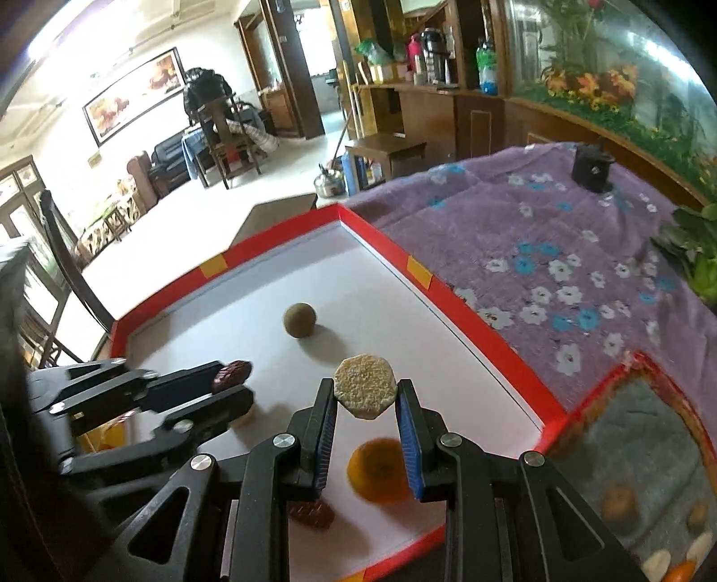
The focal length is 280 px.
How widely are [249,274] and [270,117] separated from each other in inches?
175.50

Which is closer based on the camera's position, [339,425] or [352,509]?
[352,509]

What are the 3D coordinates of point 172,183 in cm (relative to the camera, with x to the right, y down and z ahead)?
(-276.3, -196.9, 297.9)

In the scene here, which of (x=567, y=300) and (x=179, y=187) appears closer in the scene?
(x=567, y=300)

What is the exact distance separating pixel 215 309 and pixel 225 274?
0.130ft

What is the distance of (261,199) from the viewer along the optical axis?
6.756 feet

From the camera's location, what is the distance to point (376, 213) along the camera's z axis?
274 mm

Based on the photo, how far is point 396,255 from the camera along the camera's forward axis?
0.664ft

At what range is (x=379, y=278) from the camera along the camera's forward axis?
213 mm

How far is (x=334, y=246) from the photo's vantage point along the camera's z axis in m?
0.247

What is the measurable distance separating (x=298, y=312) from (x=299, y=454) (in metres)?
0.111

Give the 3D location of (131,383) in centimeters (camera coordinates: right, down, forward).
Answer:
(-12.2, 3.4, 10.6)

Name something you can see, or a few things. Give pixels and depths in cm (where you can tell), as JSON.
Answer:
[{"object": "grey felt mat", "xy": [637, 443]}, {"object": "tray", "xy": [453, 296], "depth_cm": 16.2}]

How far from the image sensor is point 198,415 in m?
0.107

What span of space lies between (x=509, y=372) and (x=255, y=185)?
9.119 ft

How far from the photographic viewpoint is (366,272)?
0.720 feet

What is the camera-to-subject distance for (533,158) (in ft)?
1.039

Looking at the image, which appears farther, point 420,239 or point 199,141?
point 199,141
